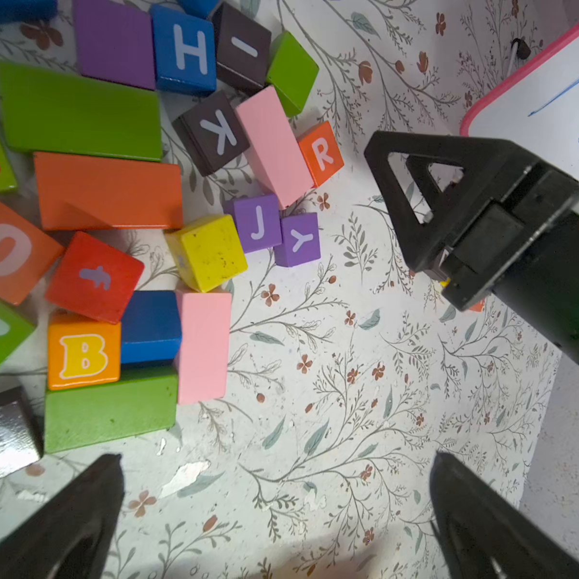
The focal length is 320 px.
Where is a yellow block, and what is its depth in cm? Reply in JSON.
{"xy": [205, 248], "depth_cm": 16.1}
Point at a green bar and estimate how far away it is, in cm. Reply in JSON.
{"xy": [63, 113], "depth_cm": 13.3}
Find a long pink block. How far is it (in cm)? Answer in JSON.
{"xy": [276, 159], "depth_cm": 19.2}
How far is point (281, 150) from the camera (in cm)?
19.4
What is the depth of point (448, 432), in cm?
41.0
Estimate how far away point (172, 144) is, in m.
0.17
